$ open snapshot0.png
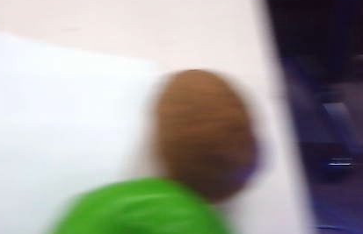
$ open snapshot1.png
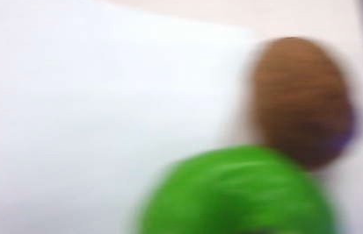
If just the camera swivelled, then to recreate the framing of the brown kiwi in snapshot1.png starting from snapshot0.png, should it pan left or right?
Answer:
Left.
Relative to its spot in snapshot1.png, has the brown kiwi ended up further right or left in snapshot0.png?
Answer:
Left.
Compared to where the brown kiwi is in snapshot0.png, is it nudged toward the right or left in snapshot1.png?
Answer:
Right.
